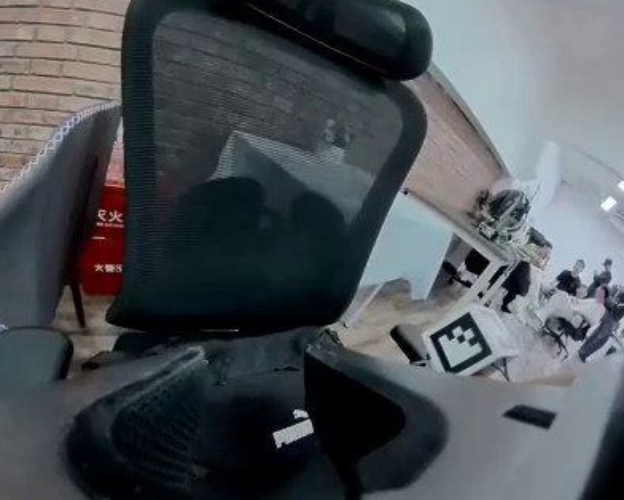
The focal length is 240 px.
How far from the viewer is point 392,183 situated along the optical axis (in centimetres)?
47.3

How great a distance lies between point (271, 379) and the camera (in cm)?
35.8

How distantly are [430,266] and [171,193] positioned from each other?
3.370 ft

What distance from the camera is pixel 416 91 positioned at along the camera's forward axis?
117.3 cm

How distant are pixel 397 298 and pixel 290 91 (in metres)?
1.809

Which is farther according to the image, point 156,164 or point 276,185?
point 276,185

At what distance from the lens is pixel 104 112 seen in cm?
22.0

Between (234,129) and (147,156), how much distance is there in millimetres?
118

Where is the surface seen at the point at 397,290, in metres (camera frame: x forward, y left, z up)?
(1.963, -0.690, -0.326)

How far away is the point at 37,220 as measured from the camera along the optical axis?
0.147 metres

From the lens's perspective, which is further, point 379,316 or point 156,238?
point 379,316

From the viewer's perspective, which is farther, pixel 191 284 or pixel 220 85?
pixel 191 284

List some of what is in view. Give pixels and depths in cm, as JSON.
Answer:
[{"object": "white logo", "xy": [293, 432], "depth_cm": 30.5}]

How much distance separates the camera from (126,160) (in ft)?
0.704

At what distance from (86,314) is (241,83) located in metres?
0.963

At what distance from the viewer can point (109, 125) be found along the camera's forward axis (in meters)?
0.259

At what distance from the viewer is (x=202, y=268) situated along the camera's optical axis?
33.2 centimetres

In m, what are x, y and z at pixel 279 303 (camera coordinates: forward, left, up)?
(0.443, 0.059, -0.100)
